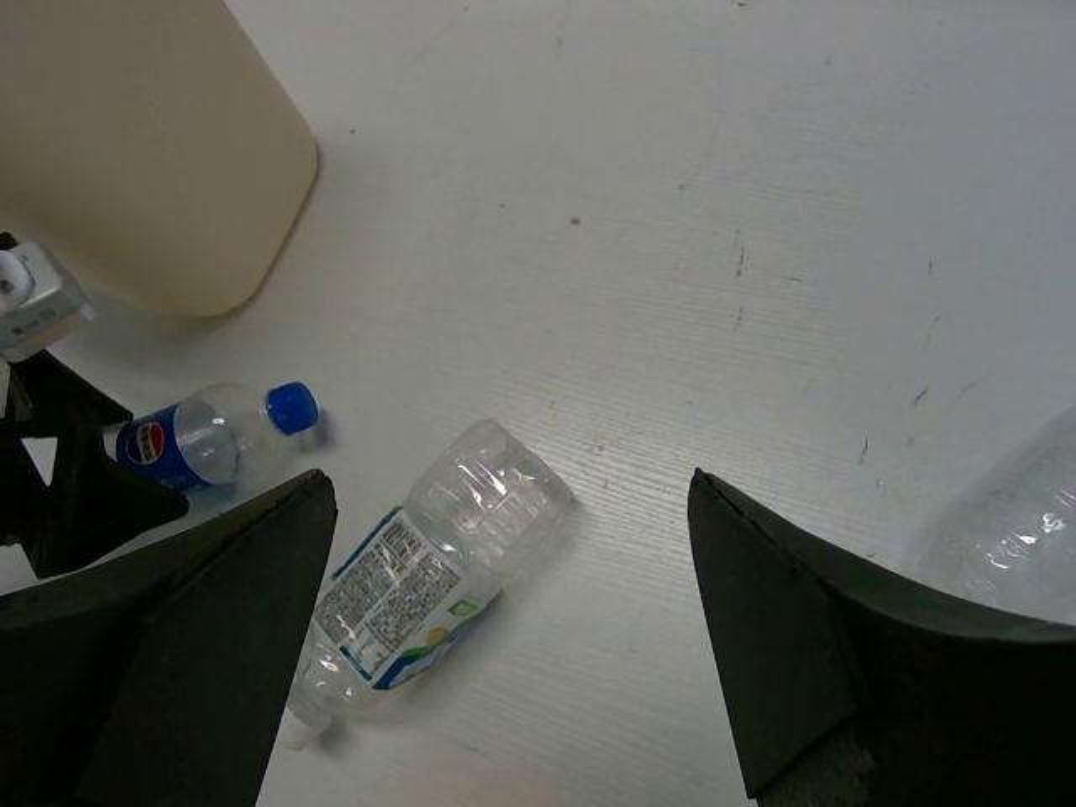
<question>Getting the ribbed bottle at pixel (419, 589) to the bin at pixel (135, 150) means moving it which way on screen, right or left?
[A] right
[B] left</question>
<answer>[B]</answer>
<question>is the ribbed bottle at pixel (419, 589) less than 6.8 in across
[A] No
[B] Yes</question>
<answer>[B]</answer>
<question>In the camera image, is the bin at pixel (135, 150) up or down from the ribbed bottle at pixel (419, 589)?
[A] down
[B] up</question>
<answer>[B]</answer>
